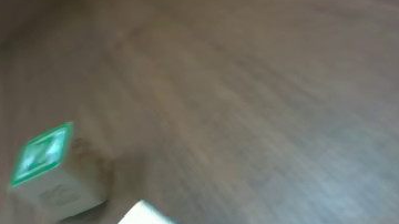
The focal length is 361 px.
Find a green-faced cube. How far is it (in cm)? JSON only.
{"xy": [56, 173], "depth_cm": 15.3}
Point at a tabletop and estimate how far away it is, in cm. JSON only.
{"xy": [383, 100], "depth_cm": 13.0}
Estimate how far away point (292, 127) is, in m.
0.143
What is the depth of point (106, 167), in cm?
18.2
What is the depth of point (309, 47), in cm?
16.8
